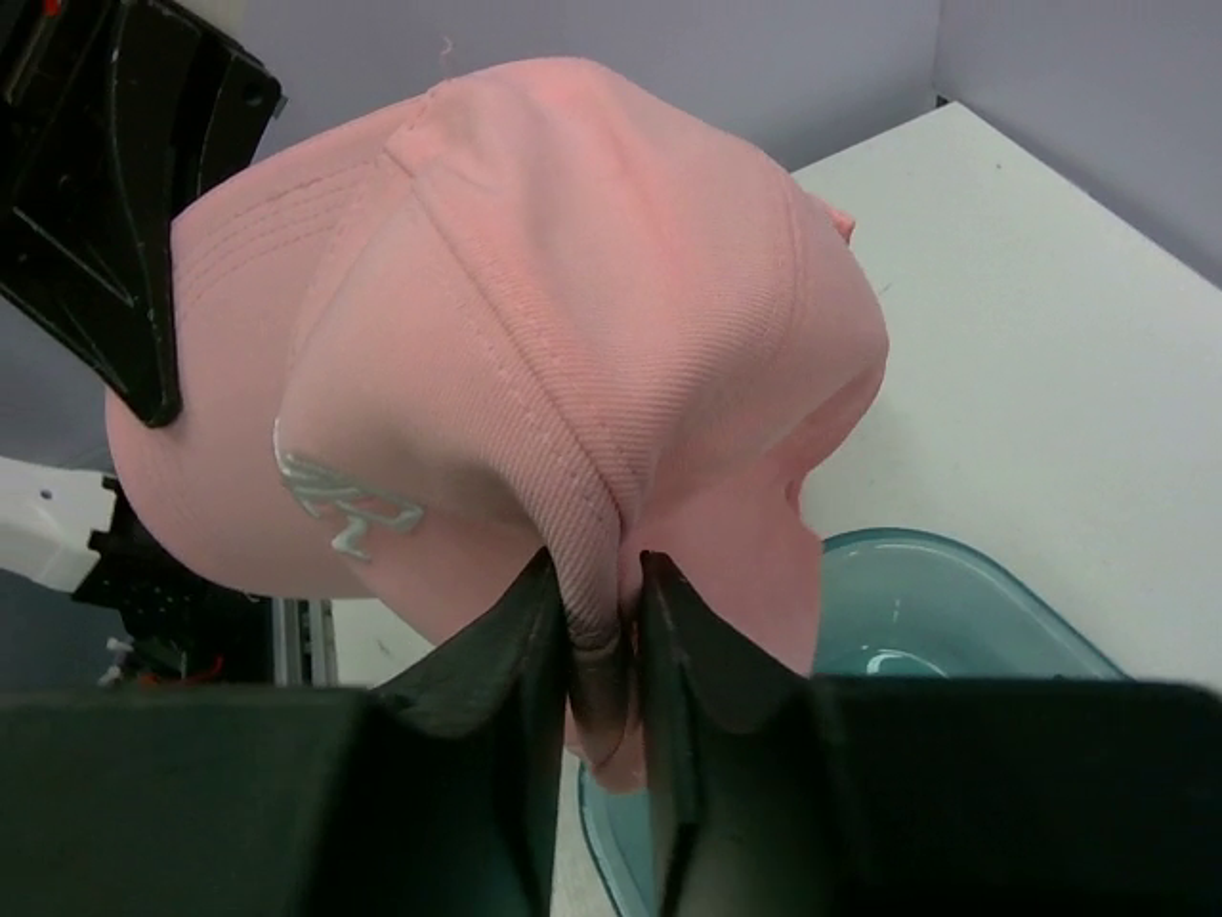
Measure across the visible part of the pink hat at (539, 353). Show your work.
Real size ≈ 13.9 cm
Edge pixels: (403, 617), (667, 106)
Size in pixels = √((667 - 403)² + (617 - 106)²) = 575 px
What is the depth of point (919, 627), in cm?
43.2
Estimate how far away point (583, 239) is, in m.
0.143
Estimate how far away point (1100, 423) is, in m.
0.499
